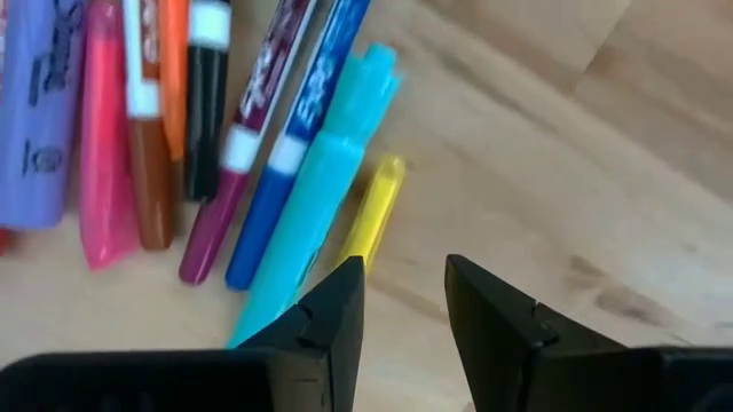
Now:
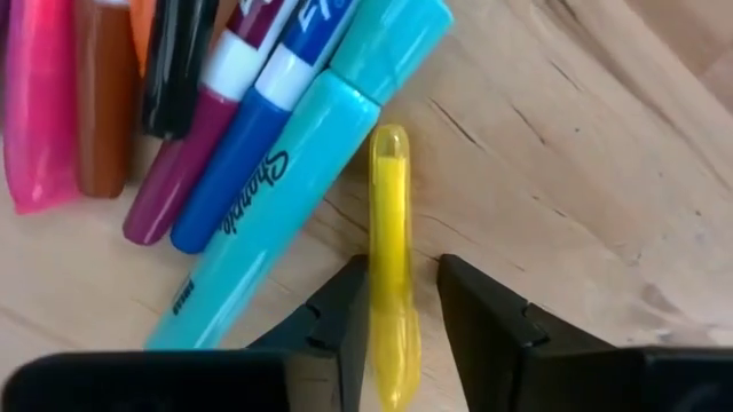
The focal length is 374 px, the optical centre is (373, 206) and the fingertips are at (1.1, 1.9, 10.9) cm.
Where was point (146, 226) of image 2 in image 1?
[196, 268]
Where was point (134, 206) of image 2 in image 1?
[186, 255]
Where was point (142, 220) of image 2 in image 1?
[193, 264]
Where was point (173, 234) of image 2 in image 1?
[227, 276]
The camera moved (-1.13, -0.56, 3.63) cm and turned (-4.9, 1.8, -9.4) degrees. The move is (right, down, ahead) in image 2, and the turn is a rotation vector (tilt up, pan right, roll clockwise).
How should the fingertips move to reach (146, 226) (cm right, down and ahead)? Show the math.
Same point in image 1: (196, 268)
Lens distortion: small
Corrected for the turn = (196, 268) rotated by (4.9, -1.8, 9.4) degrees = (178, 206)
Disparity in x = 178 − 146 = 32 px
Pixels from centre = 178 − 373 = -195 px
Depth = (focal length × move right − pixels from centre × move ahead) / disparity = (374 × (-1.13) − (-195) × 3.63) / 32 = (-422.62 − (-707.85)) / 32 = 285.23 / 32 = 8.9 cm
Right of the camera = (x − centre x) × depth / focal length = (146 − 373) × 8.9 / 374 = -5.4 cm
Down from the camera = (y − centre y) × depth / focal length = (226 − 206) × 8.9 / 374 = 0.5 cm
Offset = (right, down, depth) − fingertips = (-5.4, 0.5, 8.9) − (1.1, 1.9, 10.9) = (-6.5, -1.4, -2.0) cm
Would the fingertips close on that exact spot? no
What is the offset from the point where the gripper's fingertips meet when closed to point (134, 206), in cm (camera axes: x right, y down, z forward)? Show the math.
Same point in image 1: (186, 255)
Lens distortion: small
Corrected for the turn = (186, 255) rotated by (4.9, -1.8, 9.4) degrees = (169, 191)
Disparity in x = 169 − 134 = 35 px
Pixels from centre = 169 − 373 = -204 px
Depth = (focal length × move right − pixels from centre × move ahead) / disparity = (374 × (-1.13) − (-204) × 3.63) / 35 = (-422.62 − (-740.52)) / 35 = 317.9 / 35 = 9.1 cm
Right of the camera = (x − centre x) × depth / focal length = (134 − 373) × 9.1 / 374 = -5.8 cm
Down from the camera = (y − centre y) × depth / focal length = (206 − 206) × 9.1 / 374 = 0.0 cm
Offset = (right, down, depth) − fingertips = (-5.8, 0.0, 9.1) − (1.1, 1.9, 10.9) = (-6.9, -1.9, -1.8) cm
Would the fingertips close on that exact spot? no
